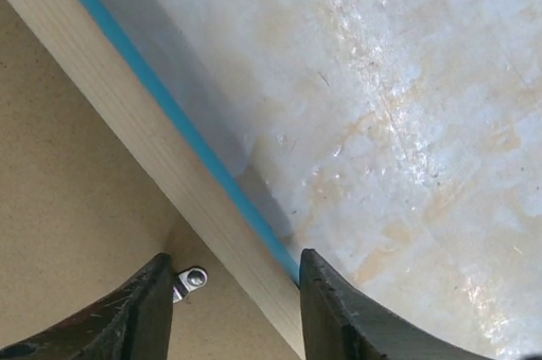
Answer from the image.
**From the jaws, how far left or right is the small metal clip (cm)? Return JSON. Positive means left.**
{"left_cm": 1.5}

